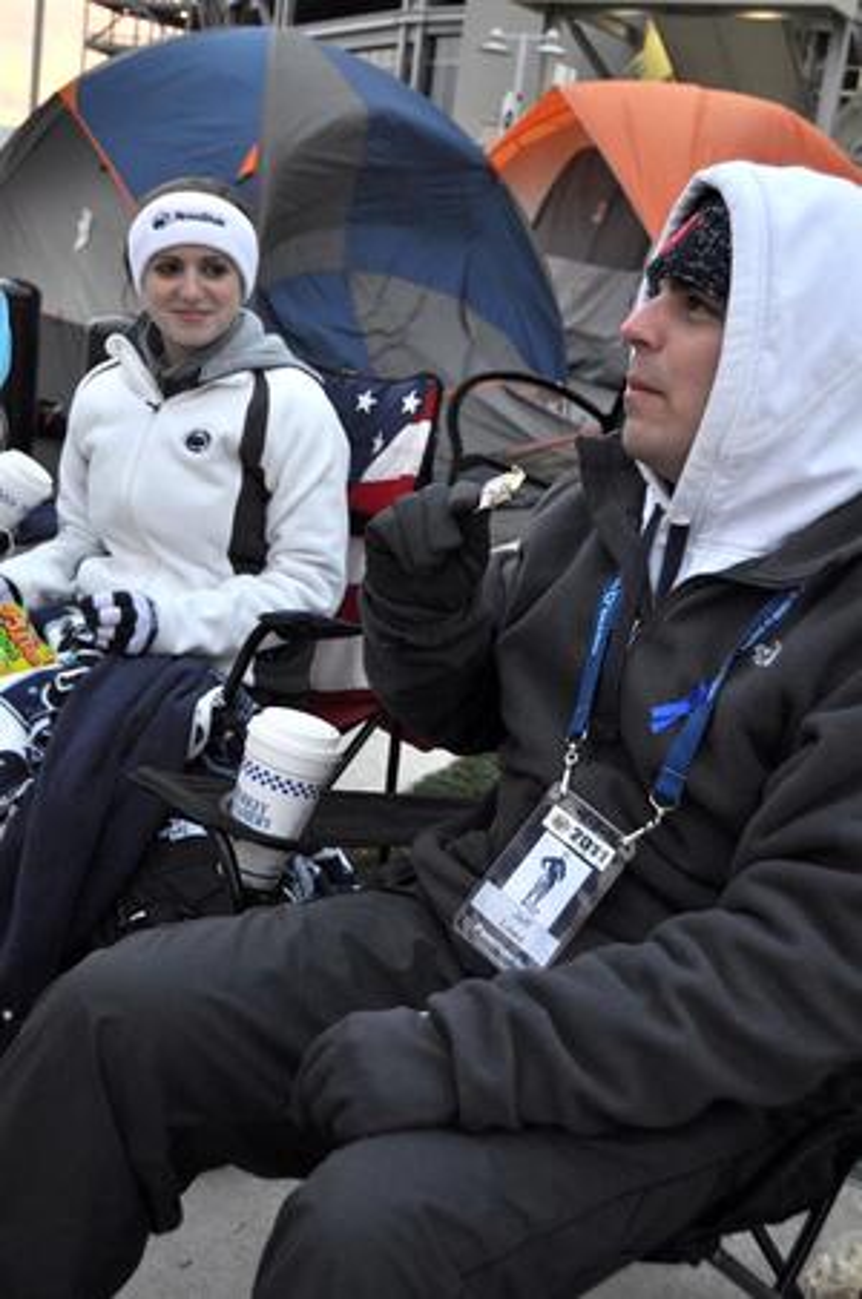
distance from camera to the id badge? Reply in plain English. Answer: About 1.94 metres.
If you measured straight from the glove at (374,1076) to the white coffee cup at (280,786) with a ruler, what would you get? Reply in plain English. Answer: approx 0.47 metres
From where this photo was taken, how far away is the glove at (374,1076)? Reply in plain English. Answer: Somewhere near 1.72 metres.
What depth would a depth sensor at the camera report for the plastic cup lid at (294,728)? Reply in plain English. Answer: About 2.13 metres from the camera.
Compute the norm of the vector from the id badge at (544,883) to the plastic cup lid at (294,728). Reply in plain English. Answer: It comes to 0.34 metres.
For the white coffee cup at (280,786) and pixel (116,671), which is farther from the camera? Reply in plain English. Answer: Farther: pixel (116,671)
